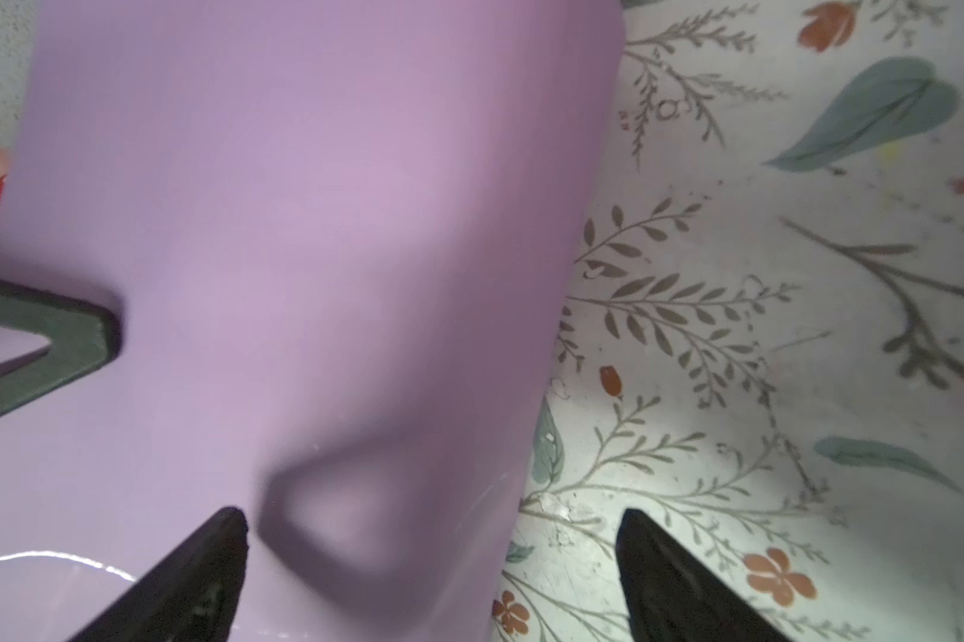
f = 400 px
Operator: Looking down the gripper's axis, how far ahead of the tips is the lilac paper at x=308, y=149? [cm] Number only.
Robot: 3.2
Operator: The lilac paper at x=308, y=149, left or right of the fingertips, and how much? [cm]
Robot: 2.9 to the left
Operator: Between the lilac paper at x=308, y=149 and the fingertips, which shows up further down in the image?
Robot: the fingertips
